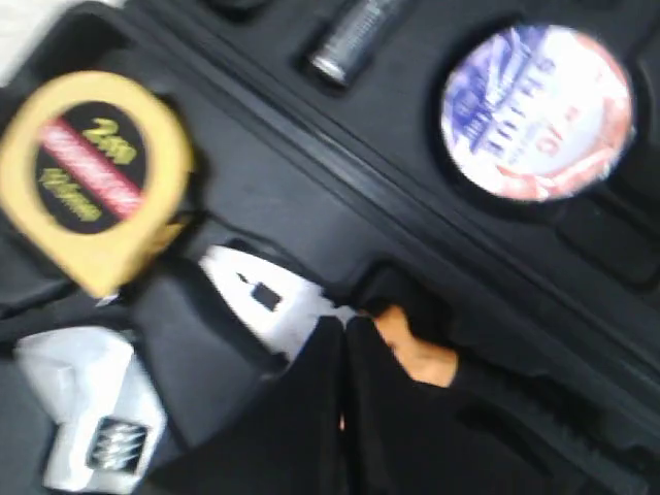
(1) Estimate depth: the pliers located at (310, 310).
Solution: Roughly 15.9 cm
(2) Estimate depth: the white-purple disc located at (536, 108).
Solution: Roughly 14.5 cm
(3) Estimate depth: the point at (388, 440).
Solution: Roughly 6.7 cm
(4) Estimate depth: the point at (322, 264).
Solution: Roughly 15.0 cm
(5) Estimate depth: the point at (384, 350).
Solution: Roughly 9.7 cm
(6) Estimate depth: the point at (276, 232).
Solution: Roughly 15.2 cm
